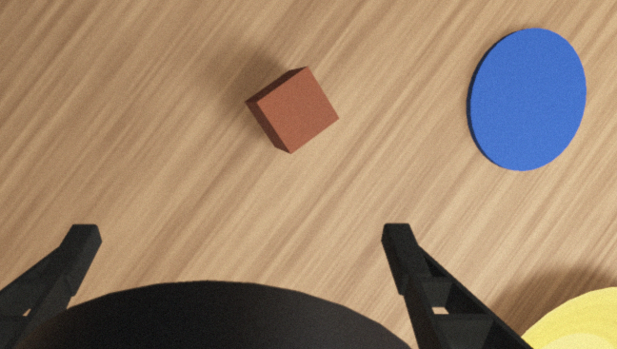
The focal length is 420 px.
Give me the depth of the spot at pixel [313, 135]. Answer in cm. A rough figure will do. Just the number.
20
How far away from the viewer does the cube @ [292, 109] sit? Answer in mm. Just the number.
199
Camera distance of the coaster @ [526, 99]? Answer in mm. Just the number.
276
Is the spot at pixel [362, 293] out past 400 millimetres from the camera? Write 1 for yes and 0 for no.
0
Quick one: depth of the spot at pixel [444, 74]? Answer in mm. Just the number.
258
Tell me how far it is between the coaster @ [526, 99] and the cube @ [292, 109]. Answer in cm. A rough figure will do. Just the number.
16
